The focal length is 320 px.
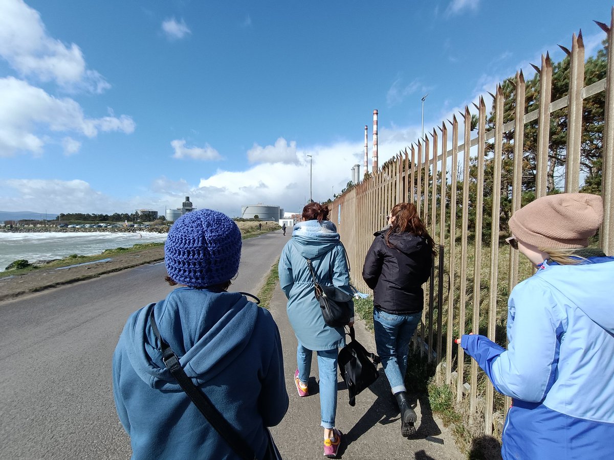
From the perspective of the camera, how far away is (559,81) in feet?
15.4

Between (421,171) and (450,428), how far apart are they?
8.06 feet

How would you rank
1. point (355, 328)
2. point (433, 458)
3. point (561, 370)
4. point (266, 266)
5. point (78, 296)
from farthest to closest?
point (266, 266) → point (78, 296) → point (355, 328) → point (433, 458) → point (561, 370)

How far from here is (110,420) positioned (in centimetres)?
278

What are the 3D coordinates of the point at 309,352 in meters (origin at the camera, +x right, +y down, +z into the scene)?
(0.02, 1.14, 2.95)

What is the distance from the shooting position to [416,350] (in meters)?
3.65

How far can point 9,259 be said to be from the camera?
68.4ft

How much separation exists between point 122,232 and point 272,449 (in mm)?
79305

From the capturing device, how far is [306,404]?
118 inches

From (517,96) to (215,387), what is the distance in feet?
7.78

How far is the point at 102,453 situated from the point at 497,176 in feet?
11.4

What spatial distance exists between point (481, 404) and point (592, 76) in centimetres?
358

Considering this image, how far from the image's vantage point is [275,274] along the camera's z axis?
10.1 metres

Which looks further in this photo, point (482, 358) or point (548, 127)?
point (548, 127)

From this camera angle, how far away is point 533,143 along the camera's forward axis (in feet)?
13.4

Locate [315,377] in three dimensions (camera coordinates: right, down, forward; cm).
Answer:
(9, 160, 346)

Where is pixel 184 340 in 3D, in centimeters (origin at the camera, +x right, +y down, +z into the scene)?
(-43, 39, 112)

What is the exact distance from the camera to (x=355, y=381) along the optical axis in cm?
256

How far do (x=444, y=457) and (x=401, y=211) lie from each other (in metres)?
1.87

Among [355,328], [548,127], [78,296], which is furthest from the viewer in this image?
[78,296]

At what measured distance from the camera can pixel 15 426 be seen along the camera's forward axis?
2709 mm
